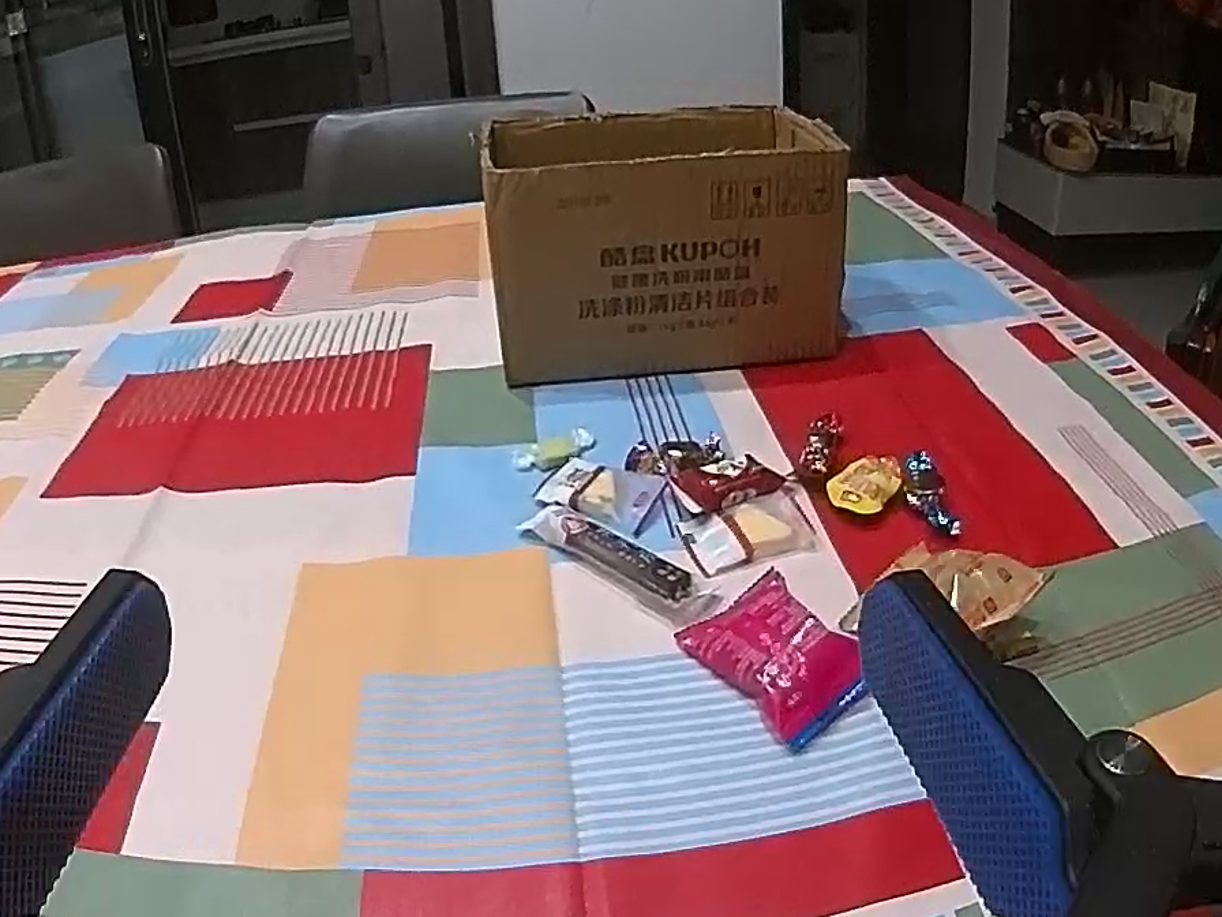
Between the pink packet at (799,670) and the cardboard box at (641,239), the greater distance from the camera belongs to the cardboard box.
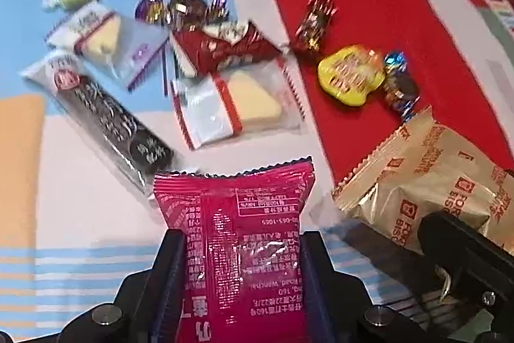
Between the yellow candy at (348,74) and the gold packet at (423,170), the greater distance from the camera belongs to the yellow candy.
